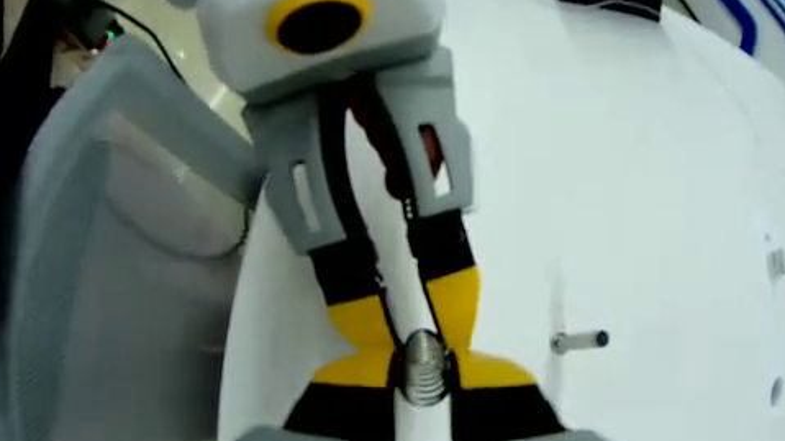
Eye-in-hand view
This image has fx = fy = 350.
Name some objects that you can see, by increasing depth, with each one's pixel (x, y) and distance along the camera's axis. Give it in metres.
1. small metal cylinder: [423, 382]; 0.104 m
2. small metal cylinder: [561, 343]; 0.213 m

